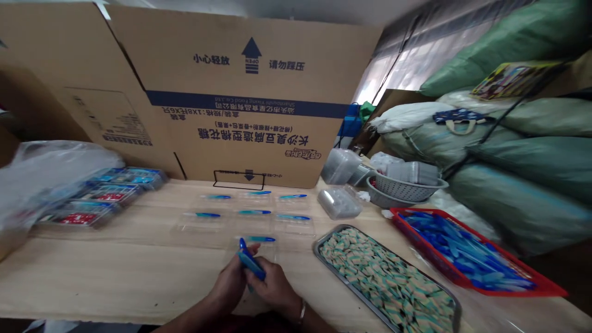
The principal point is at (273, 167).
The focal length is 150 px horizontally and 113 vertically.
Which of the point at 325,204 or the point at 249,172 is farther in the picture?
the point at 249,172

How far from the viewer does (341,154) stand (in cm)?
74.0

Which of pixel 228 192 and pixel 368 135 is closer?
pixel 228 192

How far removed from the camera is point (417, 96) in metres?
1.10

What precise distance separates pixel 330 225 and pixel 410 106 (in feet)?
4.30

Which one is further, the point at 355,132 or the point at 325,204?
the point at 355,132

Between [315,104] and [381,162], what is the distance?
458 mm

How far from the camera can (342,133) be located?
1666 mm

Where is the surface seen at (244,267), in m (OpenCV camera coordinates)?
(-0.057, 0.262, 0.290)

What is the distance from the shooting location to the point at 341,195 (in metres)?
0.61

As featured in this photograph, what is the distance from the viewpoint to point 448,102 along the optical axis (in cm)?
94.0

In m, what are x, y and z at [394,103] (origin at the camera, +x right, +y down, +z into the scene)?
(1.005, -0.708, 1.218)

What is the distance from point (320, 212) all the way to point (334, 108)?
1.654ft

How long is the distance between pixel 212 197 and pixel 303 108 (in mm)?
573

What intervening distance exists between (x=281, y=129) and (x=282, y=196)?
1.254ft

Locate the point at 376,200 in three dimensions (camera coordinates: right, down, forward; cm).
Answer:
(48.0, 20.6, 67.8)

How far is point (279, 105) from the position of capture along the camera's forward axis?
18.19 inches

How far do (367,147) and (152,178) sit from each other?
181.9 cm

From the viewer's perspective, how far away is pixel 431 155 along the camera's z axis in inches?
34.43

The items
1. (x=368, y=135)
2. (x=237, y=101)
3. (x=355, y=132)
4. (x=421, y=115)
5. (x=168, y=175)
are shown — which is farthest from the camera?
(x=355, y=132)

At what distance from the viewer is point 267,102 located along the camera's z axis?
458mm

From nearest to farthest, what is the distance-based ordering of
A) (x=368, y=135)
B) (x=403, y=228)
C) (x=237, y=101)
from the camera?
(x=237, y=101), (x=403, y=228), (x=368, y=135)

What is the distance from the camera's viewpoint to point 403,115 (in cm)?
105.1
